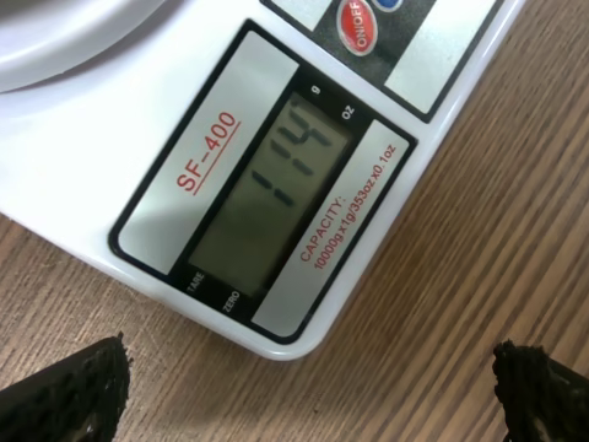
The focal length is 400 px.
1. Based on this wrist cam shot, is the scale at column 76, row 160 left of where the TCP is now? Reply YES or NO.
YES
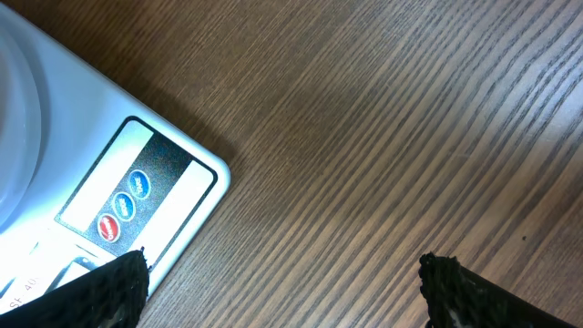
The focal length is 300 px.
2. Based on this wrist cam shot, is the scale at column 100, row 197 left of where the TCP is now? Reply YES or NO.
YES
